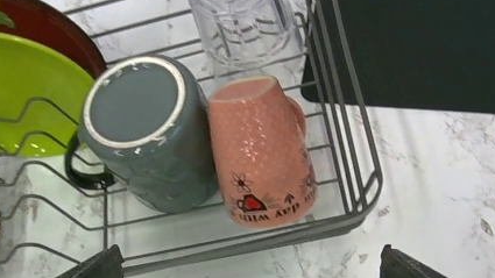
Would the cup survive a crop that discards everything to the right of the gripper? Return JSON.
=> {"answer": "yes"}
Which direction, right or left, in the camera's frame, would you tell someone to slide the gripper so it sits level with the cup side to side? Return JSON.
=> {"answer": "left"}
